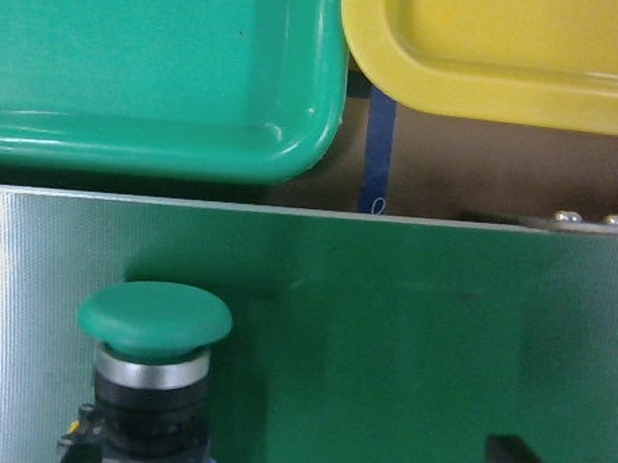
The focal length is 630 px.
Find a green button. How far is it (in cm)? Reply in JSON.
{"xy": [151, 321], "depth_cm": 15.2}
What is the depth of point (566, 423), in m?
0.175
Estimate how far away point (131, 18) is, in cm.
23.6
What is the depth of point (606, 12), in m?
0.232
